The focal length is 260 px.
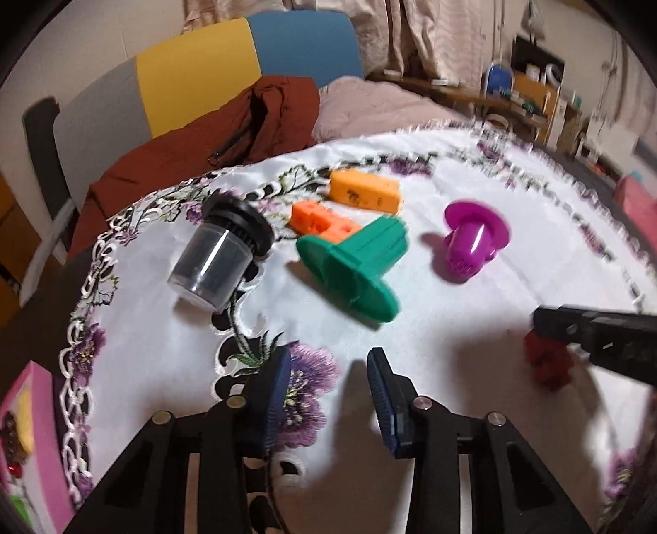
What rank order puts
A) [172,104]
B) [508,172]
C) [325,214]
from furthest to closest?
[172,104] → [508,172] → [325,214]

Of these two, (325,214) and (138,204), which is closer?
(325,214)

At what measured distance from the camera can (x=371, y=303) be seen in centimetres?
14.1

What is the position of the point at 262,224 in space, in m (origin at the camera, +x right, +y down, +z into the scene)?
(-0.042, -0.028, 0.157)

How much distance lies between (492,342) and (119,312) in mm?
290

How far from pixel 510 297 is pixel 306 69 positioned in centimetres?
89.0

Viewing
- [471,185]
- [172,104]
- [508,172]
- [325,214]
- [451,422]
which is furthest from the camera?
[172,104]

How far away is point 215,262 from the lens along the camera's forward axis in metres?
0.14

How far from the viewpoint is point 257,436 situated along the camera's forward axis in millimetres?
62

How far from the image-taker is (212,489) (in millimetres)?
38

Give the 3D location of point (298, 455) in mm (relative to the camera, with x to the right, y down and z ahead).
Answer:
(-15, 91, 98)

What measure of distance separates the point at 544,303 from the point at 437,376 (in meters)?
0.12

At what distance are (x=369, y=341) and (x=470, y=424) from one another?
82 mm

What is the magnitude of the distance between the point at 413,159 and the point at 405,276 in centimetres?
20.8

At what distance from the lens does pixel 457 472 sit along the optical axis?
43 millimetres

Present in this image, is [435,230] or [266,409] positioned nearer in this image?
[266,409]

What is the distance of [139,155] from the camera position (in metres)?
0.48

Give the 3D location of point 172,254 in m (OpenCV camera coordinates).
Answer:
(-0.146, -0.014, 0.206)

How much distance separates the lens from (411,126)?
0.47 m

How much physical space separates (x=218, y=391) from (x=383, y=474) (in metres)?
0.10

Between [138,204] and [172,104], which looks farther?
[172,104]

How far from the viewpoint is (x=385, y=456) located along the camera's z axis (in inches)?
3.80

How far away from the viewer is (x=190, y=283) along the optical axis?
13.3cm
